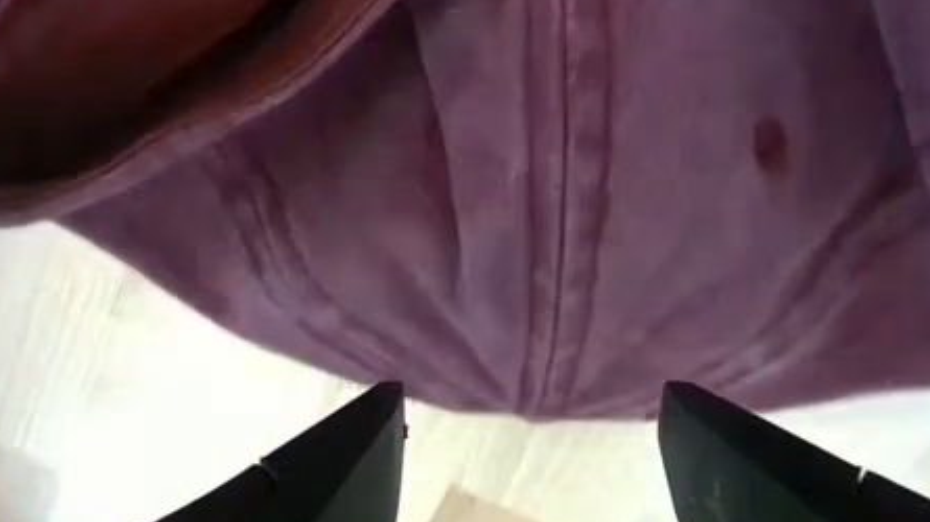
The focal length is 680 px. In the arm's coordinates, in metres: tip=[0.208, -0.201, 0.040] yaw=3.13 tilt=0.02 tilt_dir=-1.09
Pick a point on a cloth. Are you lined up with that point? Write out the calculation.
Cloth: pixel (540, 159)
Where the gripper would land: (500, 323)
Gap right in the image ≈ 0.007 m
Gap up in the image ≈ 0.036 m
Image right, in the arm's axes = (cos(yaw), sin(yaw)) = (cos(3.13), sin(3.13)) = (-1.000, 0.012)
Image up, in the arm's axes = (-sin(yaw), cos(yaw)) = (-0.012, -1.000)
Move = gap right × image right + gap up × image up = 0.007 × (-1.000, 0.012) + 0.036 × (-0.012, -1.000) = (-0.007, -0.036) m
Goal = tip + move = (0.208, -0.201) + (-0.007, -0.036) = (0.201, -0.237) m
Length of the move = √((-0.007)² + (-0.036)²) = 0.037 m
Lined up (within 0.02 m)? 0.037 ≥ 0.02, so no
